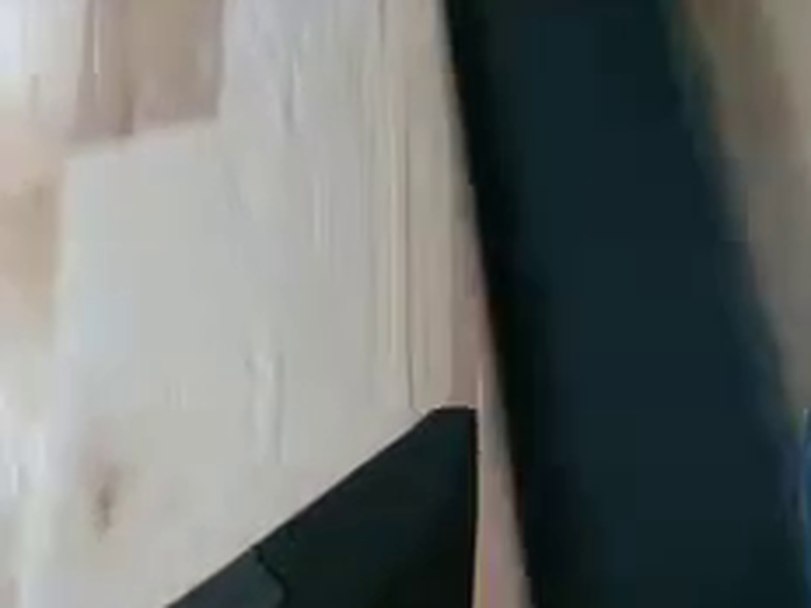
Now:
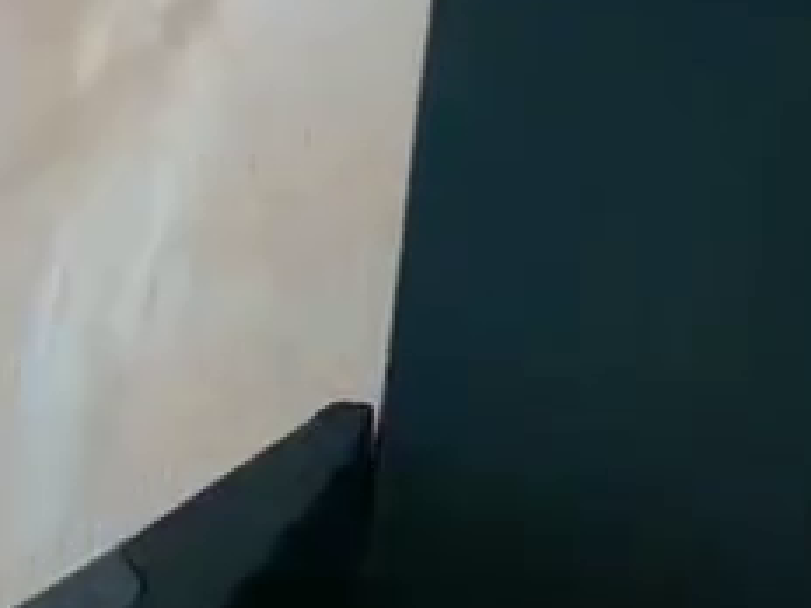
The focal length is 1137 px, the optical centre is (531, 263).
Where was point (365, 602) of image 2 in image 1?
on the gripper
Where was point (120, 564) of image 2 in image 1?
on the gripper
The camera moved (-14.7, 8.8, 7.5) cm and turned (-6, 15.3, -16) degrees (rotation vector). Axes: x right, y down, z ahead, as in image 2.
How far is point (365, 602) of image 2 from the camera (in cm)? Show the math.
Same point in image 1: it moves with the camera, so can't triangulate
Depth by eye ≈ 9.1 cm
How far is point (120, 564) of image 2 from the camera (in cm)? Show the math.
Same point in image 1: it moves with the camera, so can't triangulate
Depth by eye ≈ 7.1 cm
